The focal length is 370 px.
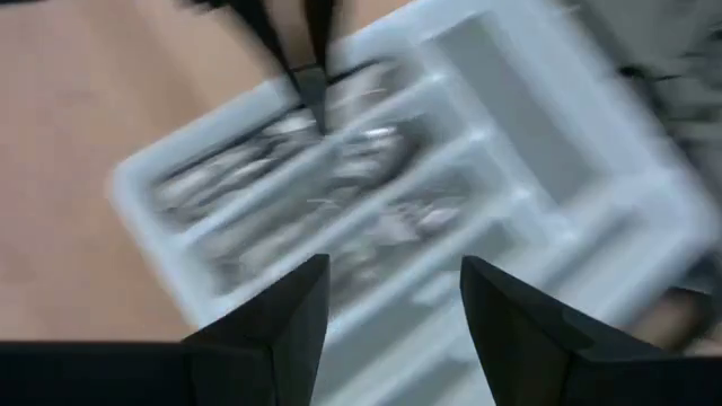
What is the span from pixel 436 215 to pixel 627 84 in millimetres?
261

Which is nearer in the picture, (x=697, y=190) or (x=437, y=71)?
(x=437, y=71)

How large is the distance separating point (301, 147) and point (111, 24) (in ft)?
0.663

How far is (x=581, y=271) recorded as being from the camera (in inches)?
12.22

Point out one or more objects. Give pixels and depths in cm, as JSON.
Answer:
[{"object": "blurred tray", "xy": [337, 169], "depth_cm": 29.3}]

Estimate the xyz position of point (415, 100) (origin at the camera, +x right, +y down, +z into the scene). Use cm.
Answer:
(4.6, -8.9, 31.3)

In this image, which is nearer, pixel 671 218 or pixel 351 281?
pixel 351 281

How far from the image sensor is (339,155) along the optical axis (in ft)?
0.956

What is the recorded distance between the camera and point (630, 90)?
14.60 inches

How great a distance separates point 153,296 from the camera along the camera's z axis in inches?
11.08

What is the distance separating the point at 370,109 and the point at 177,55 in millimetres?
178

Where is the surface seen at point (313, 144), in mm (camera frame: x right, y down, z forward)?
(-40, -48, 297)

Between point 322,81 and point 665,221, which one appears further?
point 665,221

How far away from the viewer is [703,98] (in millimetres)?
367

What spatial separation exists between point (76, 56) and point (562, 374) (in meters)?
0.398

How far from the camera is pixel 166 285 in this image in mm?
284

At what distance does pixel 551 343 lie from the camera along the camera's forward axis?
0.064 meters

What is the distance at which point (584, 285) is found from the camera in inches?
11.89
